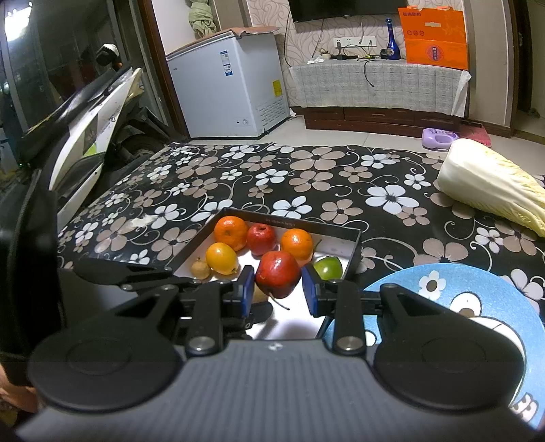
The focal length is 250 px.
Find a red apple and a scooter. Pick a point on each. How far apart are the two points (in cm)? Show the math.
Red apple: at (279, 272), depth ≈ 13.9 cm
Scooter: at (82, 149), depth ≈ 85.4 cm
Offset in the image plane ≈ 91.2 cm
Depth offset = 85.4 − 13.9 = 71.5 cm
Straight-line distance = √(offset in the image plane² + depth offset²) = √(91.2² + 71.5²) = 115.9 cm
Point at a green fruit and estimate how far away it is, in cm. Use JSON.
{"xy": [328, 267], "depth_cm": 22.4}
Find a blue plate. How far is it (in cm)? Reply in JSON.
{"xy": [468, 290], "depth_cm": 17.2}
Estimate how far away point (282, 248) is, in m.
0.256
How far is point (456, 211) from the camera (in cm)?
28.0
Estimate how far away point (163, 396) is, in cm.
3.6
